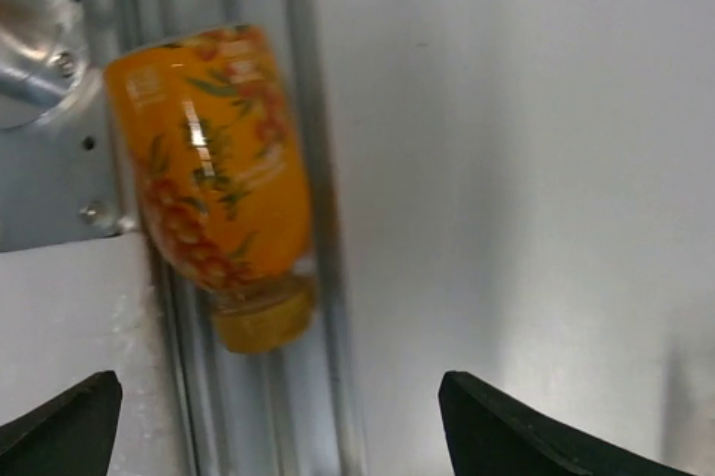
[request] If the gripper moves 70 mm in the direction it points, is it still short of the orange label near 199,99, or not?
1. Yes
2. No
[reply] 1. Yes
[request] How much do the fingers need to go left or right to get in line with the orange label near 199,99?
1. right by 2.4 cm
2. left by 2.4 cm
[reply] 2. left by 2.4 cm
